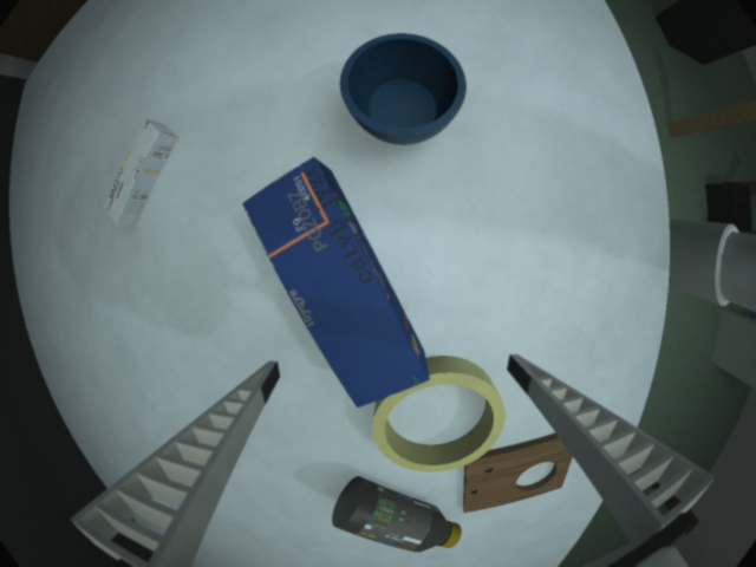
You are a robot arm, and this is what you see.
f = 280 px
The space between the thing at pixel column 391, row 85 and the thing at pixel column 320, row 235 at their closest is 0.03 m.
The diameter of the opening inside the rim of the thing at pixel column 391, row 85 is 0.05 m.
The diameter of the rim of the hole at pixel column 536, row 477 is 0.04 m.
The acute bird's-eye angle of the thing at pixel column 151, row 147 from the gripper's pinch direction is 49 deg.
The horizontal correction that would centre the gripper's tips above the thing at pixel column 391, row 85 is 0.14 m.
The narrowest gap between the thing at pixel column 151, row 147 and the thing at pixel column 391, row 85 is 0.14 m.
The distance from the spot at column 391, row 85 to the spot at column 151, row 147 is 0.18 m.
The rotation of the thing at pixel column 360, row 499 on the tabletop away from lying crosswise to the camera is 33 deg.
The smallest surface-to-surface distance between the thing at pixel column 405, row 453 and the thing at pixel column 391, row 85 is 0.13 m.
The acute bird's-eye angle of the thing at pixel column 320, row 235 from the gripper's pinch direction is 63 deg.
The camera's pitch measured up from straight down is 13 deg.
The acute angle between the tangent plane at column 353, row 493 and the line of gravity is 0 deg.
